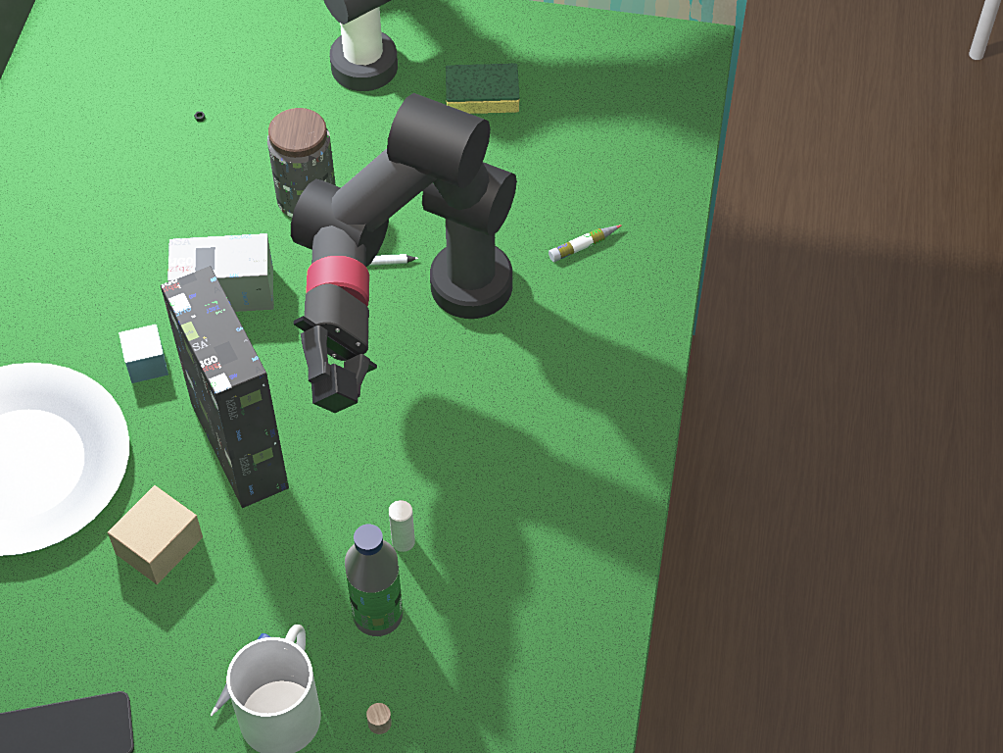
- The cylinder @ (379, 718) or the spot at (443, 293), which one's closer? Tell me briefly.
- The cylinder @ (379, 718), it seems.
- distance camera the mug @ (274, 689)
Tell me briefly.
- Close to 1.96 m.
- closer to camera: the box @ (231, 266) or the spot at (376, 586)? Tell me briefly.
- The spot at (376, 586), by the look of it.
- Guess how far the spot at (374, 599) is from the lens. Tell me briefly.
- 1.93 m.
- is the spot at (322, 87) further away than 2 m from cam
(Y/N)
- Y.
- The spot at (3, 487) — depth? Tell me briefly.
- It's 2.10 m away.
